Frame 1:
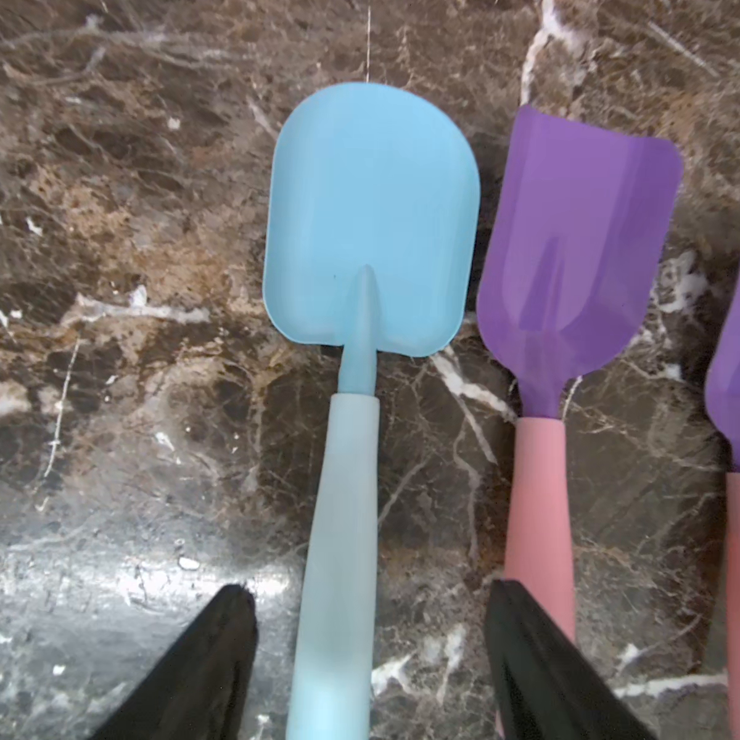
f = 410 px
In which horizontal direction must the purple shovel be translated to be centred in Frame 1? Left
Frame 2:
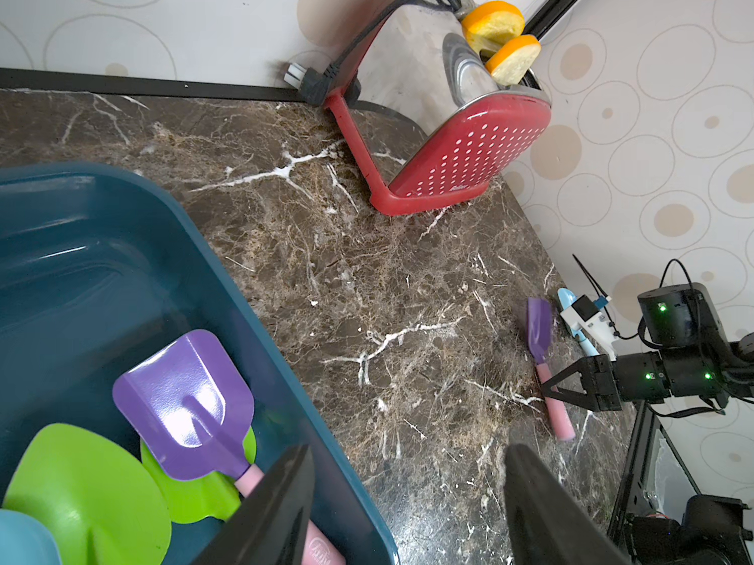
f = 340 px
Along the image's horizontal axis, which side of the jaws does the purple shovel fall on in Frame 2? Left
